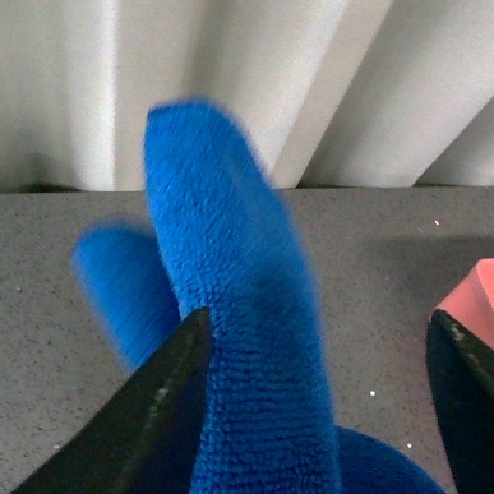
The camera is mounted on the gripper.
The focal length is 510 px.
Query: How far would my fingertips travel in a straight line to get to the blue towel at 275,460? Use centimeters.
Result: Roughly 2.7 centimeters.
